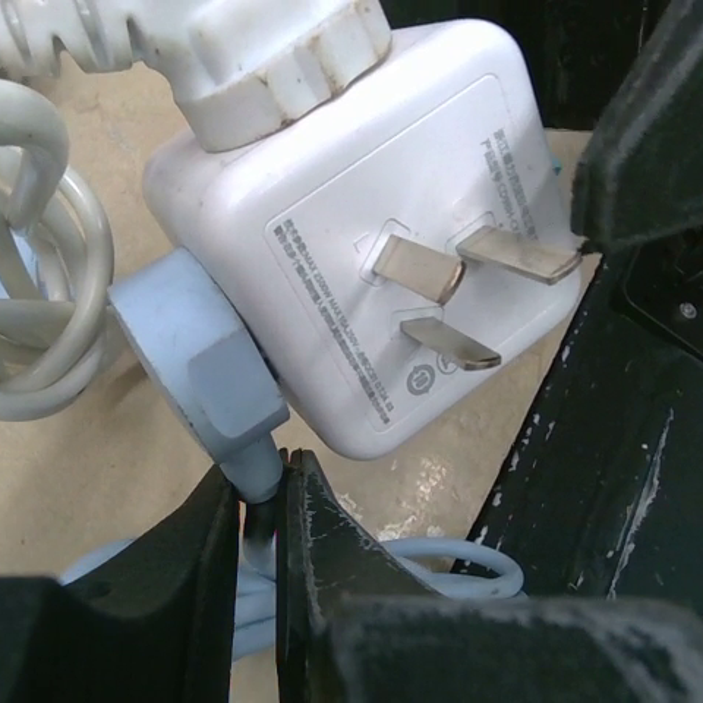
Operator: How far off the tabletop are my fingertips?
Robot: Roughly 102mm
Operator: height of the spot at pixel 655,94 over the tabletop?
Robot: Roughly 201mm
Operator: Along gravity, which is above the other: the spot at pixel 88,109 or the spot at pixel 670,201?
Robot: The spot at pixel 670,201
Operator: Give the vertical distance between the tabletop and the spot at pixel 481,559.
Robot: Roughly 17mm
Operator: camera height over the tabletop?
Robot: Roughly 245mm
